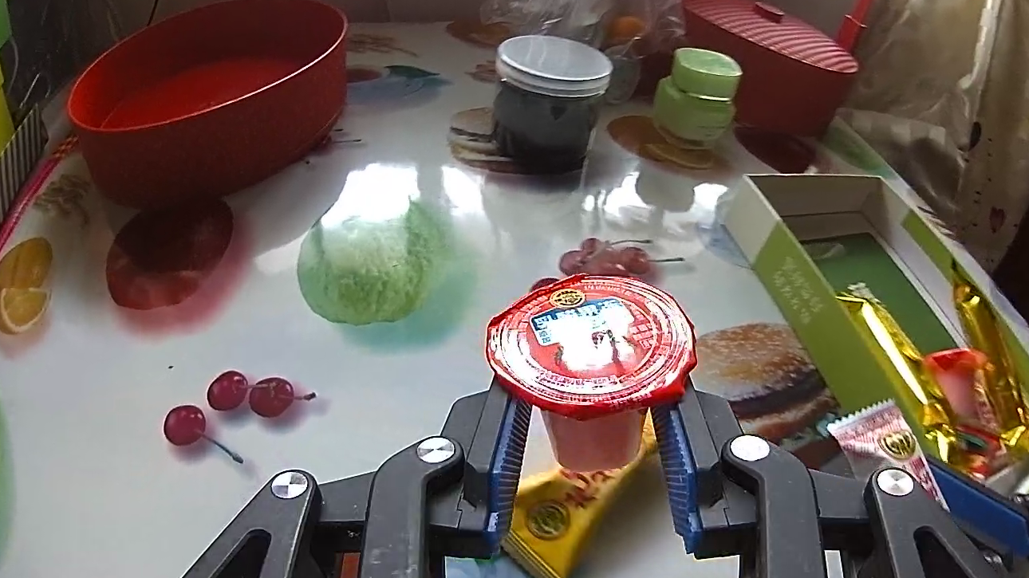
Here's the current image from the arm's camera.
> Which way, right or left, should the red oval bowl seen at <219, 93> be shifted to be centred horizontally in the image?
right
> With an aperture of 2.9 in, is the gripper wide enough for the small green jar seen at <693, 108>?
Yes
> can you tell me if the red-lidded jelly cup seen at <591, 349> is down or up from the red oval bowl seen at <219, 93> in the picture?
down
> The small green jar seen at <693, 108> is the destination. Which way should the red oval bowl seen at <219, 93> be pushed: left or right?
right
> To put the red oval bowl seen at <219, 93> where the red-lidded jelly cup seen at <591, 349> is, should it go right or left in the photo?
right
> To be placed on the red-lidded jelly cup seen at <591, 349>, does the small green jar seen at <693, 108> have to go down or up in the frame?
down
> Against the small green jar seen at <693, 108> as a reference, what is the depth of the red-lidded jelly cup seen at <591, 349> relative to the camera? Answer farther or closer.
closer
